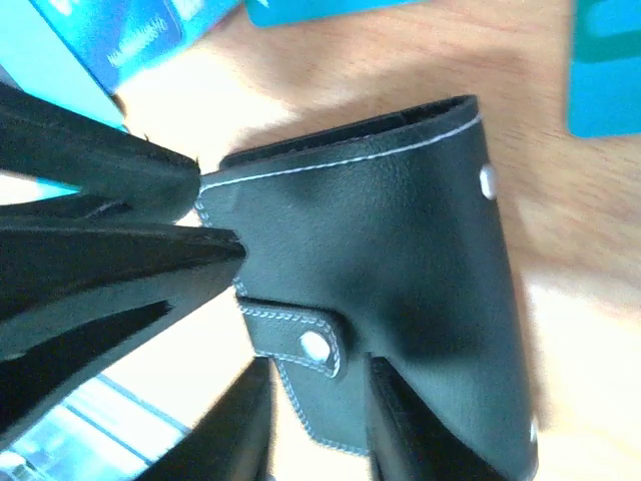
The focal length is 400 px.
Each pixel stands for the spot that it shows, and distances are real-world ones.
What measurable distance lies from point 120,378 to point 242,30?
251 millimetres

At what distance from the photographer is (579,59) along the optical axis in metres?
0.066

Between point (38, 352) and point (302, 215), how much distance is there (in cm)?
5.6

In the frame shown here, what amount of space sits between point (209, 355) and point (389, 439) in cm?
13.4

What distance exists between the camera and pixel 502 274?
0.273 feet

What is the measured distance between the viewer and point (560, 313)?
3.66 inches

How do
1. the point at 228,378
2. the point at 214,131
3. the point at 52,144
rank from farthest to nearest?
the point at 228,378 → the point at 214,131 → the point at 52,144

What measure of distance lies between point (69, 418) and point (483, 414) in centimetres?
41.4

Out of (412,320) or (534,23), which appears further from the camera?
(412,320)

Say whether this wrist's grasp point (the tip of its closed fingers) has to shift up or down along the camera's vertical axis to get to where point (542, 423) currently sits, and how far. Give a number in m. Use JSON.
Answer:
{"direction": "down", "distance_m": 0.020}

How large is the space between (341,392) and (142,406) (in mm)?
215

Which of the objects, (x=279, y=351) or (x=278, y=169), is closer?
(x=278, y=169)

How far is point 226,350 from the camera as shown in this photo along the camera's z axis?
17.6 cm

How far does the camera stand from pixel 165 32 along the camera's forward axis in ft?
0.327

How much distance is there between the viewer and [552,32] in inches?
2.62

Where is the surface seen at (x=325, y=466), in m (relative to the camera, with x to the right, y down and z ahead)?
(0.004, 0.112, 0.192)

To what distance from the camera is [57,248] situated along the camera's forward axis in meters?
0.046

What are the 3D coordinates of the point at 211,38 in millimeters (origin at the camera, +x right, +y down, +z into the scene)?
(-26, -49, 97)

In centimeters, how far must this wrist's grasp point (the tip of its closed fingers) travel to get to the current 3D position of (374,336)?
1.7

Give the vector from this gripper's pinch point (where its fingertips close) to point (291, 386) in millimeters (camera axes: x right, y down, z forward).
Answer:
(-9, 15, 34)

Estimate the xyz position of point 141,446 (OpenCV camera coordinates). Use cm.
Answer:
(-14.6, 17.3, 32.4)

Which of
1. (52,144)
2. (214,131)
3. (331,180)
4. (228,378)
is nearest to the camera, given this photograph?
(52,144)

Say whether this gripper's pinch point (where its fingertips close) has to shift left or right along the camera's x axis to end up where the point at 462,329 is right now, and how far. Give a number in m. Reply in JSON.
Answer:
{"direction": "right", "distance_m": 0.031}

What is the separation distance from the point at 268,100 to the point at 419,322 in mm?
65

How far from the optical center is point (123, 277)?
0.168ft

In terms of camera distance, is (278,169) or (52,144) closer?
(52,144)

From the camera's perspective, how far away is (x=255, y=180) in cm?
9.4
